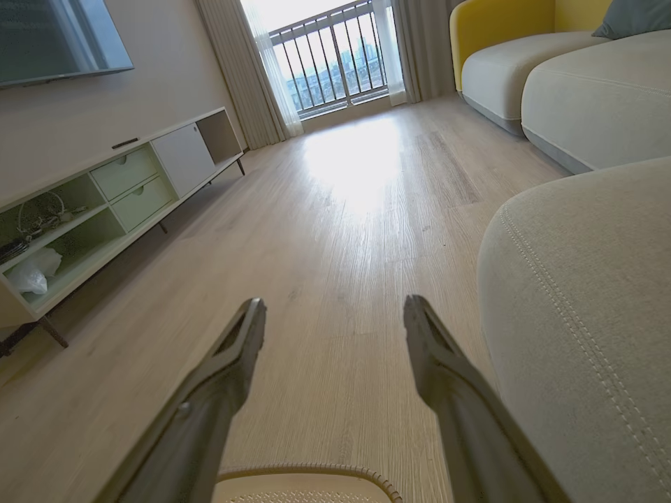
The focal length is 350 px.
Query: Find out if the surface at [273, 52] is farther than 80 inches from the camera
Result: Yes
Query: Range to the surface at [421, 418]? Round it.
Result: Approx. 24 inches
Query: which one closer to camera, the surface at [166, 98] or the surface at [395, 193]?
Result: The surface at [395, 193]
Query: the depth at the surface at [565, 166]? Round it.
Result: Approx. 45 inches
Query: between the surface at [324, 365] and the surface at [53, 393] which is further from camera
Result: The surface at [53, 393]
